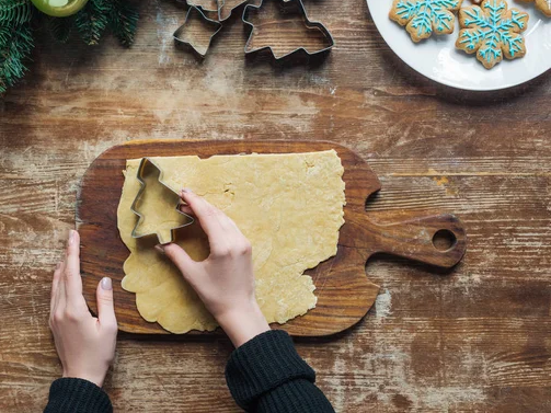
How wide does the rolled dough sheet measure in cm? 27.1 centimetres
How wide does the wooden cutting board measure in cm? 21.1 centimetres
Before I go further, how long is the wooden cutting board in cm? 44.2 centimetres
